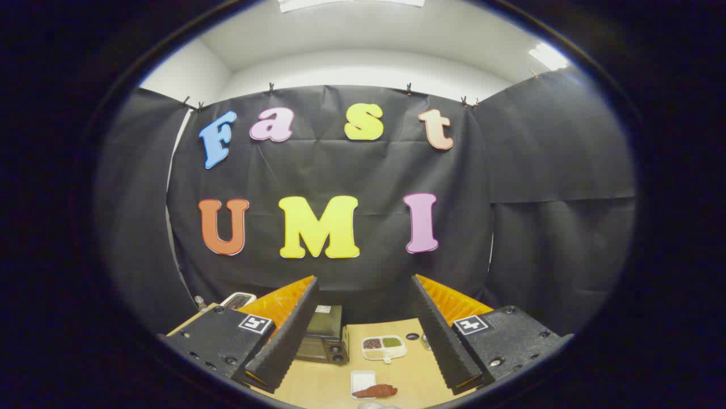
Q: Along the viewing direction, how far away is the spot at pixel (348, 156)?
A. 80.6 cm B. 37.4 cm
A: A
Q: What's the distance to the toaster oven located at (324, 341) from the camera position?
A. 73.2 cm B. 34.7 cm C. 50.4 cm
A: B
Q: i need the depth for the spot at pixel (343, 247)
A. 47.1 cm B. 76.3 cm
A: B
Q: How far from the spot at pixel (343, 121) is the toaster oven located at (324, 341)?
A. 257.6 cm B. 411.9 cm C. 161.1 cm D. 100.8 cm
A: D
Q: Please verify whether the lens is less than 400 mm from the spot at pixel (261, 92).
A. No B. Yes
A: A
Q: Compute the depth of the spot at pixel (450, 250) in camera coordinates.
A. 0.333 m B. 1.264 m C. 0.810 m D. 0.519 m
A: C
